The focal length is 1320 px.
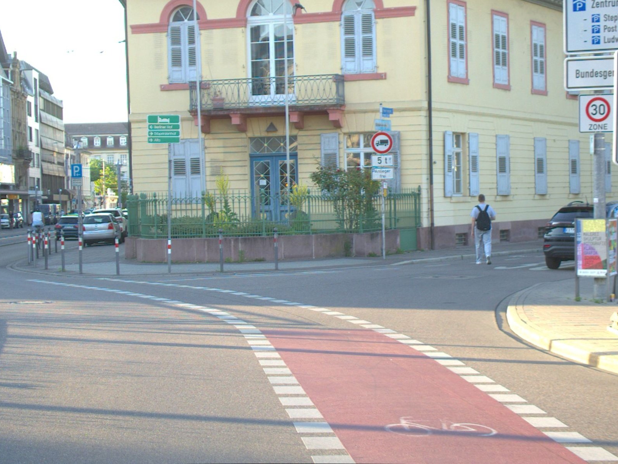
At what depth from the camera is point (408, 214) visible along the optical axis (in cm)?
3887

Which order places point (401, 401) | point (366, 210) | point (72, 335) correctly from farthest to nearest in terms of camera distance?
point (366, 210), point (72, 335), point (401, 401)

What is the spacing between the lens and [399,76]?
1585 inches

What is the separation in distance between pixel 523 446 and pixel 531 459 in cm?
51

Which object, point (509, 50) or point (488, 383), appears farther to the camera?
point (509, 50)

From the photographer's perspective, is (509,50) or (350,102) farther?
(509,50)

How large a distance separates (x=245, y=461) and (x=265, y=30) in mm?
33881

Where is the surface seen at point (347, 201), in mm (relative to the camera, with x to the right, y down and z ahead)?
(1077, -848, 36927)

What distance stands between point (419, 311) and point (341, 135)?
20.2 meters

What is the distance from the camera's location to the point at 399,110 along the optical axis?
40.2 m

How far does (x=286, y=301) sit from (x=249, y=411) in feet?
42.0

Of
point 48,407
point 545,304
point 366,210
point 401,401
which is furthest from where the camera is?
point 366,210

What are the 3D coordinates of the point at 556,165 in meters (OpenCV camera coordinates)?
(8.96, -2.40, 48.03)

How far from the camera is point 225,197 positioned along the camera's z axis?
4177cm

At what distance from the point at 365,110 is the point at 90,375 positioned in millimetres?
28328

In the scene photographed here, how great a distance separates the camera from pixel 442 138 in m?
40.4

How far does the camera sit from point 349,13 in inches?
1598

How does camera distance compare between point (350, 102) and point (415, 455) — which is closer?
point (415, 455)

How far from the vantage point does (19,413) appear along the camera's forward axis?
10485 millimetres

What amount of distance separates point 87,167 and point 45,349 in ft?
138

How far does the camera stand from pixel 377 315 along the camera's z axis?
66.5ft

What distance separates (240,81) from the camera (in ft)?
136

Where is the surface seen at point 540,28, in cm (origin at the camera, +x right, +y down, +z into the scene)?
(822, -716, 4719)
